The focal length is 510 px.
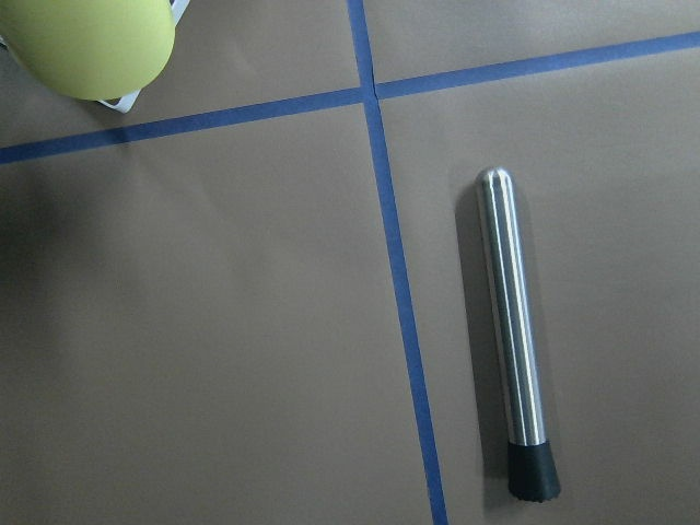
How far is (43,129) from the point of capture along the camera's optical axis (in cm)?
31.6

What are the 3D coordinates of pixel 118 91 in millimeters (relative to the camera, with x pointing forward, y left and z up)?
(233, 106, 80)

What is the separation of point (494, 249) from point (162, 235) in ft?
0.685

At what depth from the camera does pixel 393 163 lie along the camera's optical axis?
32.3 centimetres

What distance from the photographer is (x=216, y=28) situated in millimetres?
315

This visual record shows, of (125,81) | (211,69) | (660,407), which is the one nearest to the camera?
(125,81)

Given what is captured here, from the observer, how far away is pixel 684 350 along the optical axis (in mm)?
335

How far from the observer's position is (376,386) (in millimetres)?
332

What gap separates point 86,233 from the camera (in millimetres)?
320

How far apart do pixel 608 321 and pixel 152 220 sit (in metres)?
0.301

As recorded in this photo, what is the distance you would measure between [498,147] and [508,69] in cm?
4.9

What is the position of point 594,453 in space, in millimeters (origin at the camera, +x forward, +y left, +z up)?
(338, -162, -125)

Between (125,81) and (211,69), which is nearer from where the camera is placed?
(125,81)

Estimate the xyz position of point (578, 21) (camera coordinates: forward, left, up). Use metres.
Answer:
(0.320, -0.143, 0.154)

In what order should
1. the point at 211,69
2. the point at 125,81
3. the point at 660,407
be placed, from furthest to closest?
the point at 660,407
the point at 211,69
the point at 125,81

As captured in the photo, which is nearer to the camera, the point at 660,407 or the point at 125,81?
the point at 125,81

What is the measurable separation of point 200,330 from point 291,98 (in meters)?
0.158

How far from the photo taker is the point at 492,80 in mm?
321

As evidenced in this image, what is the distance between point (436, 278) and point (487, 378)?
7.4 centimetres

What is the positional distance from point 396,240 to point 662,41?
8.32 inches

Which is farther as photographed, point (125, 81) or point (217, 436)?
point (217, 436)

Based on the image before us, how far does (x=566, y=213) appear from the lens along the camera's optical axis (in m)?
0.328

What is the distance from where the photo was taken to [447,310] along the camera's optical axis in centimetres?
33.0
